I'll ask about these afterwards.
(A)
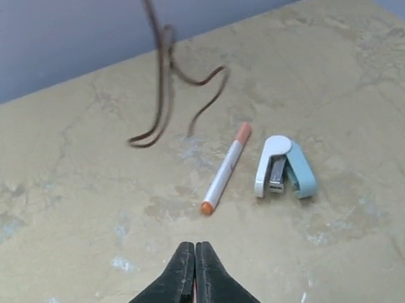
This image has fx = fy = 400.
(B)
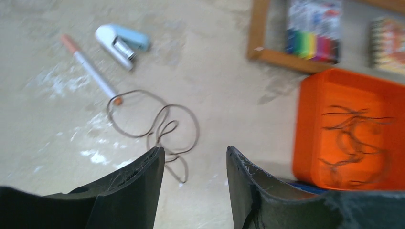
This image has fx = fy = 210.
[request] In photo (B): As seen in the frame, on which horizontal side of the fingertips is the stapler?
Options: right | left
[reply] left
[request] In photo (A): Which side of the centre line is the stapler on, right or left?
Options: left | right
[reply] right
